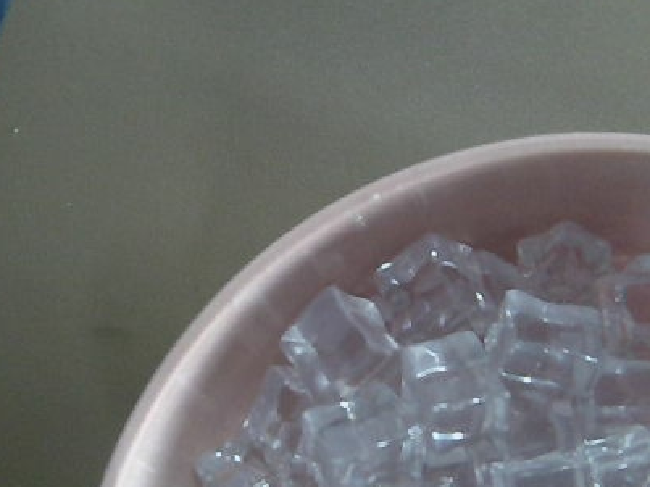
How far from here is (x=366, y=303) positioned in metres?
0.189

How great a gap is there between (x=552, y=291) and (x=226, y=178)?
0.108 m

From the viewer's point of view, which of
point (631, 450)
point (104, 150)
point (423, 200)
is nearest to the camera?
point (423, 200)

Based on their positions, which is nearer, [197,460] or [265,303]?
[265,303]

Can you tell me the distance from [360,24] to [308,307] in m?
0.104

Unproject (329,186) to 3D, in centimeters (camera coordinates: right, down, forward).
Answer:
(0.2, -1.8, 24.2)

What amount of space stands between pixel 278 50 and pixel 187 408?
0.424 feet

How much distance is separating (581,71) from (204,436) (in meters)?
0.166

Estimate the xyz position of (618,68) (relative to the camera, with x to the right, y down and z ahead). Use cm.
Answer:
(9.5, -5.7, 24.6)

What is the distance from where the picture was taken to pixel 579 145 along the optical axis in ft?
0.473

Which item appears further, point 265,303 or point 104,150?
point 104,150

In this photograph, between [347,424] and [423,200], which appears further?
[347,424]

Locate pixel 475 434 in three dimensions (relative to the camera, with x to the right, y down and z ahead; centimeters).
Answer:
(3.7, 4.7, 18.1)

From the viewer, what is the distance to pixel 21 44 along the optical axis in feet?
0.792

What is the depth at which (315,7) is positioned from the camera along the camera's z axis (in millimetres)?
245

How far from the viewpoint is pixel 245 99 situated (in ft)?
0.796

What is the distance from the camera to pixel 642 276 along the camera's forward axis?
0.185 m

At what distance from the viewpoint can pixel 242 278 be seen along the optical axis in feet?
0.462

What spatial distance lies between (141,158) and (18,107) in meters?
0.042

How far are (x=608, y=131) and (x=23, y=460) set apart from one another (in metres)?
0.216

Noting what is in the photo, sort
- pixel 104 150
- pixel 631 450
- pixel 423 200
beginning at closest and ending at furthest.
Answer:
pixel 423 200 → pixel 631 450 → pixel 104 150

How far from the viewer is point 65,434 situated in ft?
0.771

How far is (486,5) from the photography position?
9.70 inches
